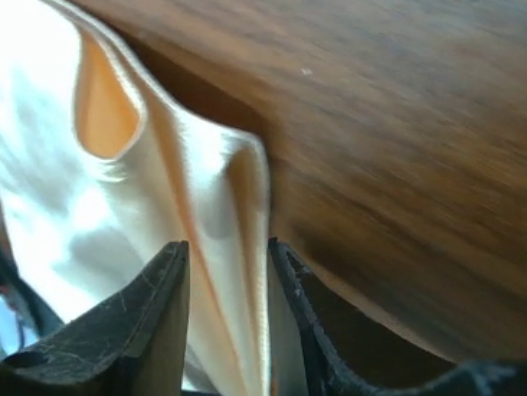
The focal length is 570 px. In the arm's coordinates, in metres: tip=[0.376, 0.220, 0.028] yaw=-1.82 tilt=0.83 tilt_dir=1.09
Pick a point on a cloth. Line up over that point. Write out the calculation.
Cloth: at (107, 172)
Where the gripper would land: (266, 222)
Gap right in the picture ≈ -0.057 m
Gap up in the picture ≈ -0.007 m (measured in the arm's xy plane; from this camera angle, the point appears above the landing spot)
Picture right, in the arm's axes = (cos(yaw), sin(yaw)) = (cos(-1.82), sin(-1.82)) = (-0.247, -0.969)
Picture up, in the arm's axes = (-sin(yaw), cos(yaw)) = (0.969, -0.247)
Move = gap right · picture right + gap up · picture up = -0.057 · (-0.247, -0.969) + (-0.007) · (0.969, -0.247) = (0.007, 0.057) m
New position = tip + move = (0.376, 0.220) + (0.007, 0.057) = (0.383, 0.277) m
Length of the move = √(0.007² + 0.057²) = 0.057 m
Lined up to begin with (within 0.02 m)? 0.057 ≥ 0.02, so no
